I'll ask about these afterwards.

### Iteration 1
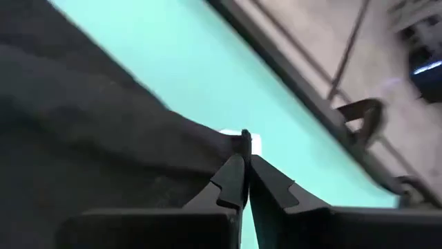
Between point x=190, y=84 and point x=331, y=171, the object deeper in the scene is point x=331, y=171.
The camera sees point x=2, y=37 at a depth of 15.2 cm.
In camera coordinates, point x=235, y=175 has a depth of 7.9 cm.

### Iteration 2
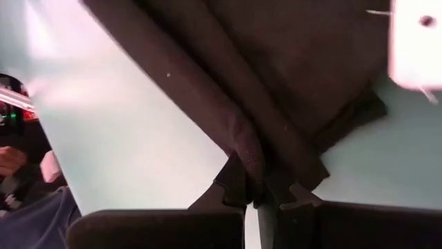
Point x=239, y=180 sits 7.5 cm from the camera.

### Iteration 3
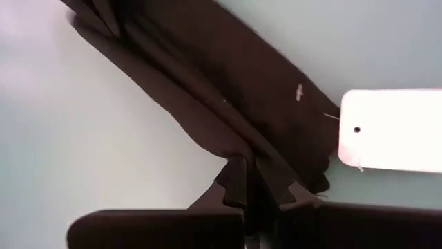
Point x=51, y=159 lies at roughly 21.6 cm from the camera.
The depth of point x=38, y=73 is 22.2 cm.
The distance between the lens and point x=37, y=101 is 22.4 cm.
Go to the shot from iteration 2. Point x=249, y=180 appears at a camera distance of 8.5 cm.
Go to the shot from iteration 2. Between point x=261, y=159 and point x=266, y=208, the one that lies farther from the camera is point x=261, y=159.
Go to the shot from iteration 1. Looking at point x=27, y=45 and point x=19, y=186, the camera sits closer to point x=19, y=186.
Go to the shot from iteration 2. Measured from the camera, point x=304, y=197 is 6.3 cm away.
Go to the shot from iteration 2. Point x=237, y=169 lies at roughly 8.4 cm from the camera.
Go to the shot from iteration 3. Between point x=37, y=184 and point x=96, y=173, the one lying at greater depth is point x=37, y=184.
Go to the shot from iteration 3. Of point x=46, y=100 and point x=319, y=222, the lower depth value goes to point x=319, y=222.
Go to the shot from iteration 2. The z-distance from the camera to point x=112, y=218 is 3.4 cm.
